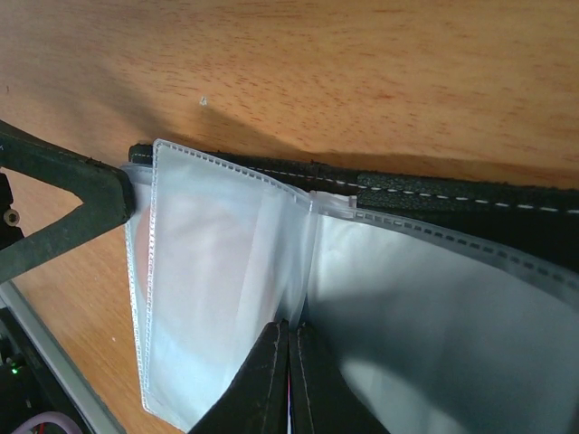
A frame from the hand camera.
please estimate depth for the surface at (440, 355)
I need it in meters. Around 0.067 m
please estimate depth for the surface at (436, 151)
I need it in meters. Around 0.066 m
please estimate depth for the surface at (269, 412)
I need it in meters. Around 0.057 m
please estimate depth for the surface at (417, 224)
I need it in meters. Around 0.067 m
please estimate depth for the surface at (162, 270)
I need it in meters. Around 0.117 m
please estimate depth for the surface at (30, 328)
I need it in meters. Around 0.310 m
